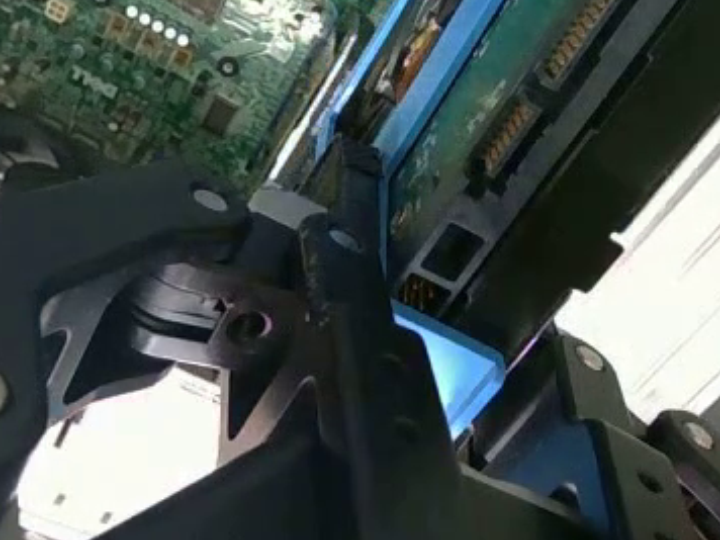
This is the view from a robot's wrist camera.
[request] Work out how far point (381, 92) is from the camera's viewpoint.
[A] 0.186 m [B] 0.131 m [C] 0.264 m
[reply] A
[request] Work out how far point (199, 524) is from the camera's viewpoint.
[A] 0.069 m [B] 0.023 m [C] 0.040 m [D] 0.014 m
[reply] A
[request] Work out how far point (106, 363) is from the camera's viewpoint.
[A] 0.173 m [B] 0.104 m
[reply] B
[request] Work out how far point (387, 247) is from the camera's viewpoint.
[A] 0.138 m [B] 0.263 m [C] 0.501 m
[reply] A
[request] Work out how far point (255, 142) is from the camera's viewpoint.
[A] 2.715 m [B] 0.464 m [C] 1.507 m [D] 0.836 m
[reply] B
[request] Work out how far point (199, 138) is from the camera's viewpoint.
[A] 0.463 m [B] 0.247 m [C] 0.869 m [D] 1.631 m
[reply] A
